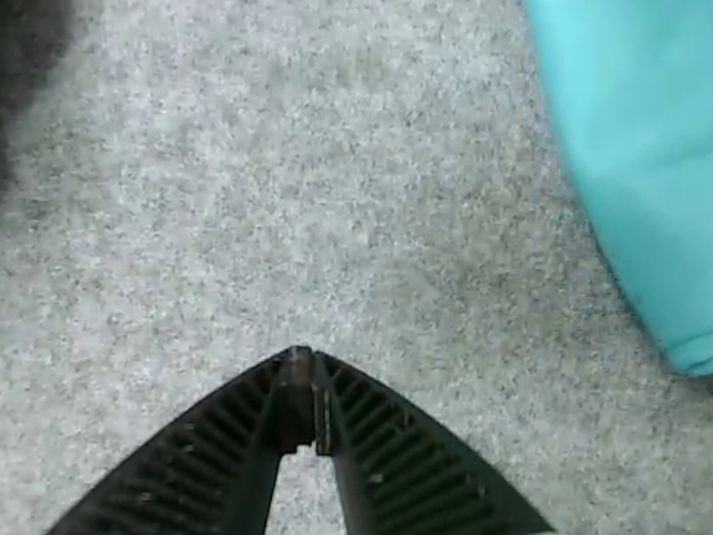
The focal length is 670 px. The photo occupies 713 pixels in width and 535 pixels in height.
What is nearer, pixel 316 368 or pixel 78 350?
pixel 316 368

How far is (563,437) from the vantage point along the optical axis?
0.173 m

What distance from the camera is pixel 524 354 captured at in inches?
6.82

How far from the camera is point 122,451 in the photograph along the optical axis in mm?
174

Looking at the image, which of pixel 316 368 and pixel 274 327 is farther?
pixel 274 327

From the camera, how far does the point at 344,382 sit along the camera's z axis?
0.403 ft

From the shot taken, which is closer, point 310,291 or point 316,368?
point 316,368

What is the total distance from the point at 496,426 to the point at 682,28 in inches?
4.32

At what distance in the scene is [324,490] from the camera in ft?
0.568

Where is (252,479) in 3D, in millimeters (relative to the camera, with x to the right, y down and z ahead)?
(-15, 31, 100)

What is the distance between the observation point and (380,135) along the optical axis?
0.175 meters

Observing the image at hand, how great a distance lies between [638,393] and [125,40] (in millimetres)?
162

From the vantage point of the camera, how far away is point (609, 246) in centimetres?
16.8

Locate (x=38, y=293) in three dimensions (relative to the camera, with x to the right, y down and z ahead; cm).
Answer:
(-8.4, 0.7, 17.6)

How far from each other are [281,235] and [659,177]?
9.4 centimetres

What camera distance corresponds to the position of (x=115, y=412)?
17.5 cm

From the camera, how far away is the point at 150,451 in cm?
9.8

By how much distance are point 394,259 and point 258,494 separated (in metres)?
0.083

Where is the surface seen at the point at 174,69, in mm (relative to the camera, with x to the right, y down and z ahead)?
(-49, -53, 176)

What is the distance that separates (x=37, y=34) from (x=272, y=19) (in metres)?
0.064

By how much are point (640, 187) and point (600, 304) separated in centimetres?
3.1
